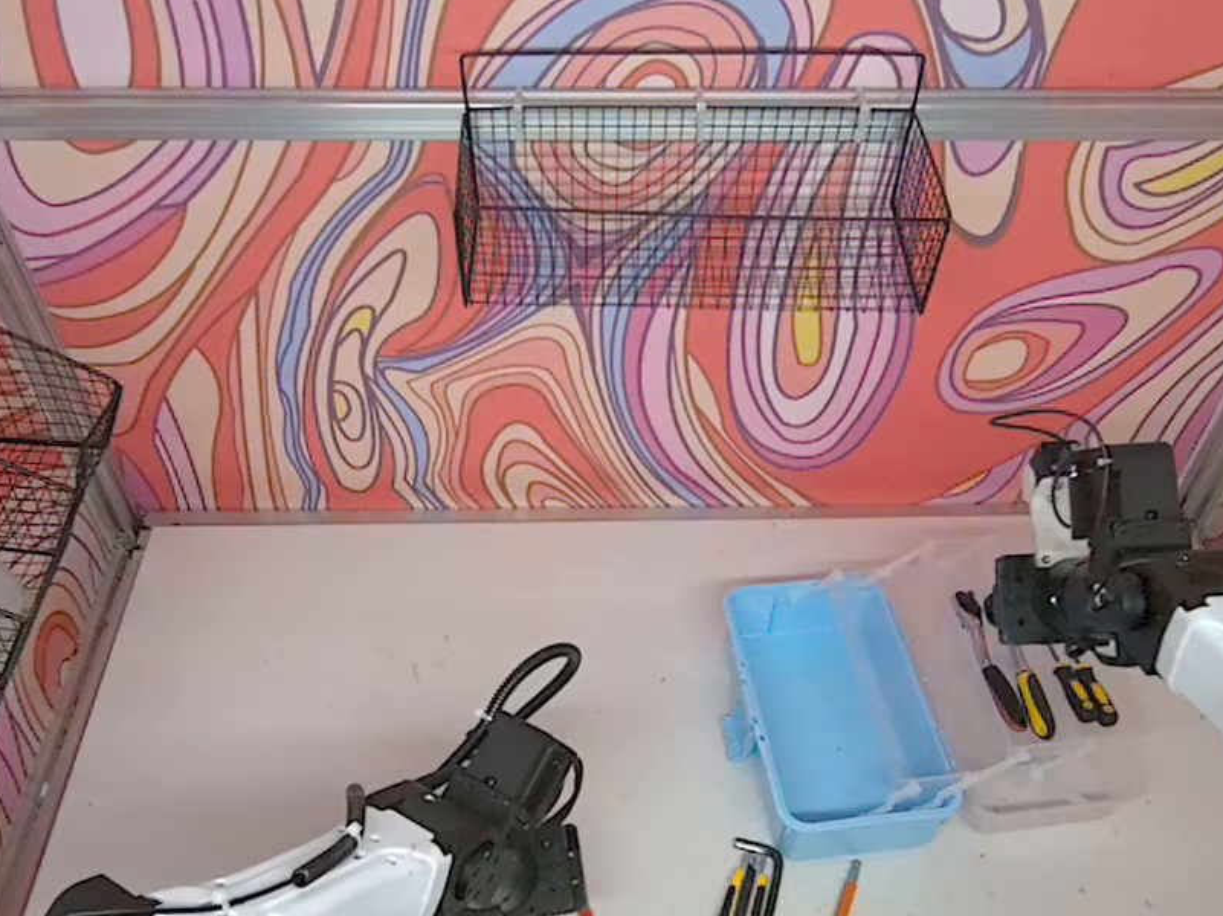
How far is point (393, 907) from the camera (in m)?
0.607
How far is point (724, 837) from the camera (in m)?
0.986
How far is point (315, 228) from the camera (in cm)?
101.9
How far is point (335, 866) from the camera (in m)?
0.573
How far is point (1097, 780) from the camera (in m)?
1.022
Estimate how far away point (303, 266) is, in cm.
104.9
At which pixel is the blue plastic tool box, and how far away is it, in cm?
(843, 751), 104.1 cm
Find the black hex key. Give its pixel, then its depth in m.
(773, 893), 0.948 m
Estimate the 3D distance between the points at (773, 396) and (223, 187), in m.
0.565
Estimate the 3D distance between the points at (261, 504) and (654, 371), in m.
0.468
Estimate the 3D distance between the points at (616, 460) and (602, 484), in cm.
3.7
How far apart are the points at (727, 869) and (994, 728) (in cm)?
25.3
